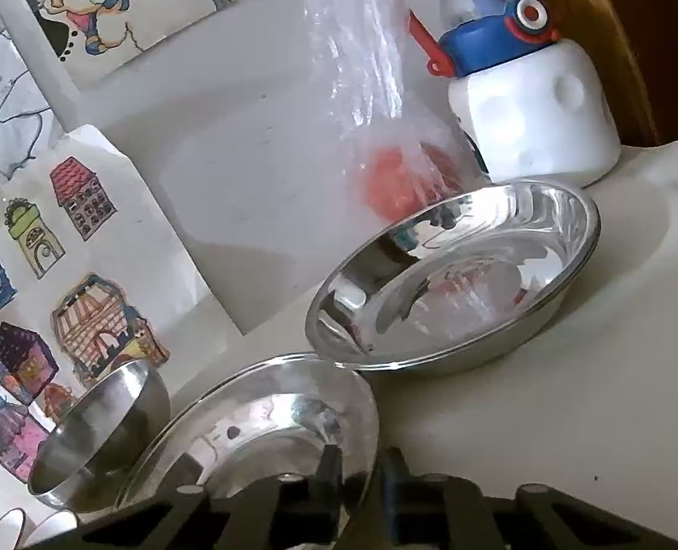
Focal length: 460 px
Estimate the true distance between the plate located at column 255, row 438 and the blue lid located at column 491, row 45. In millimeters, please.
about 269 mm
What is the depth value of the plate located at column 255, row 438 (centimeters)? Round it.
about 20 cm
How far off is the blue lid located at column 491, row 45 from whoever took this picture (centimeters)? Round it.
about 26 cm
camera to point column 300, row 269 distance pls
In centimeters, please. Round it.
about 39 cm
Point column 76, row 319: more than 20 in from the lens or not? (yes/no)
no
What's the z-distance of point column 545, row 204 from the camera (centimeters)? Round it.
about 24 cm
